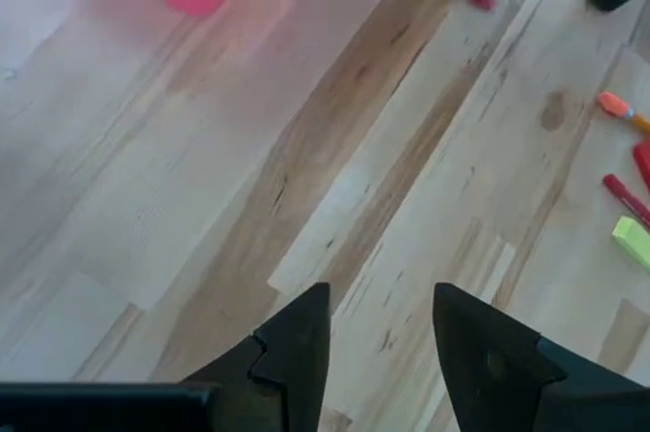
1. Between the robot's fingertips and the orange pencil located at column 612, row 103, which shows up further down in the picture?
the robot's fingertips
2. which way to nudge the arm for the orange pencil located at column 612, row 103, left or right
right
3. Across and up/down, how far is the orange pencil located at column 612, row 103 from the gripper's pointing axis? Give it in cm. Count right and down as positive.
[19.3, -4.1]
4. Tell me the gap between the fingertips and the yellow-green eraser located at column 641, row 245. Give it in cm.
29.3
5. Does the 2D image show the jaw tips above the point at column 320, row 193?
no
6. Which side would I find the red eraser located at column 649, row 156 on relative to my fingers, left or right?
right
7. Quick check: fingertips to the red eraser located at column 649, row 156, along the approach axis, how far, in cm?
22.9
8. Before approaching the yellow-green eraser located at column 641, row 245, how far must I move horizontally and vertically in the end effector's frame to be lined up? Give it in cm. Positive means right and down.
[21.1, 6.1]
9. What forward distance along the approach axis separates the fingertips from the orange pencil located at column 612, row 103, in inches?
9.4
